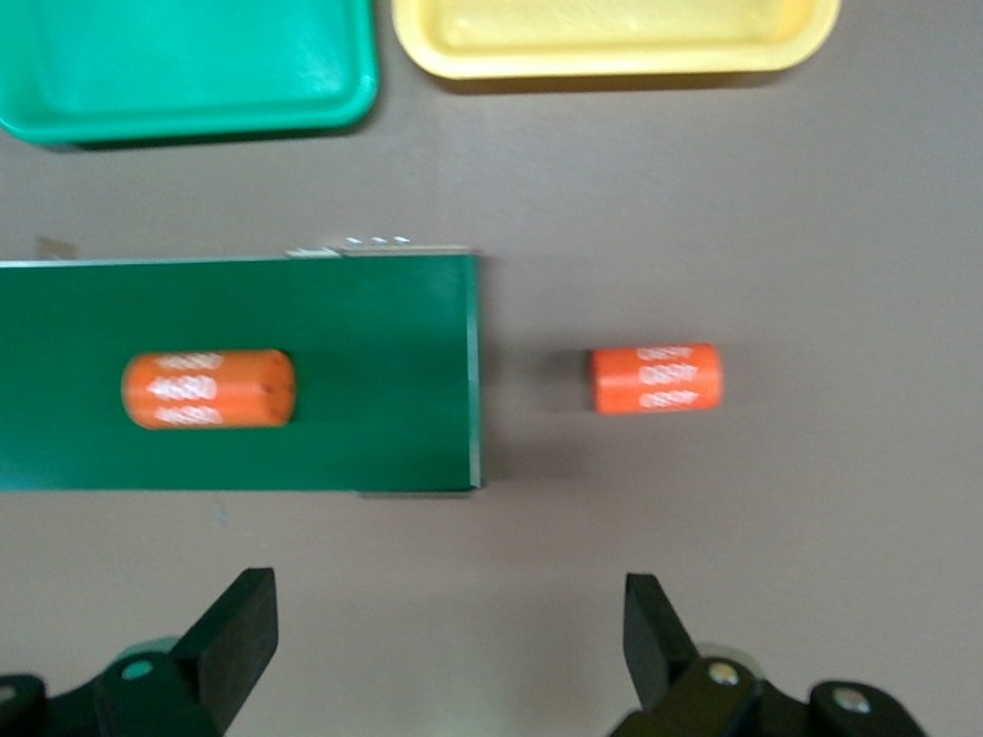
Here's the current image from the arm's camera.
Q: lateral delta fingertips to the orange cylinders
(Unit: centimetres)
A: right 11.6 centimetres
Q: How far does the hand need to go straight ahead to be even with the orange cylinders in centimetres?
A: 22.1 centimetres
Q: Vertical offset of the orange cylinders w.r.t. gripper axis, tool frame. (Unit: centimetres)
A: up 2.9 centimetres
